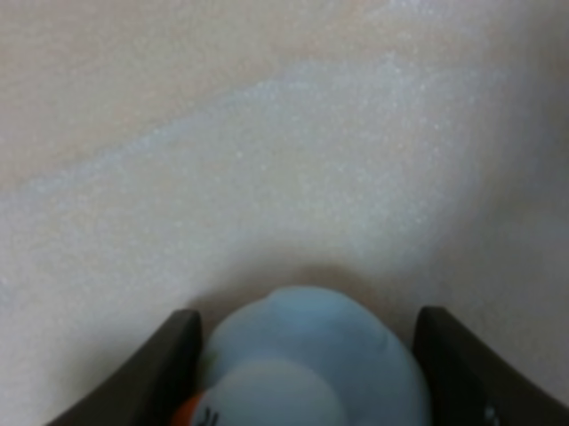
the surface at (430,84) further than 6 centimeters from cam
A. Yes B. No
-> A
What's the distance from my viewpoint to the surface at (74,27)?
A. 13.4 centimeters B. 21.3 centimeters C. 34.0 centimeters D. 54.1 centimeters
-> A
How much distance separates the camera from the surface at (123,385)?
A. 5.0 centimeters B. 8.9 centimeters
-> B
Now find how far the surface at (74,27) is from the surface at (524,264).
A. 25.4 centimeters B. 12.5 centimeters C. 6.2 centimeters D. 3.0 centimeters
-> B
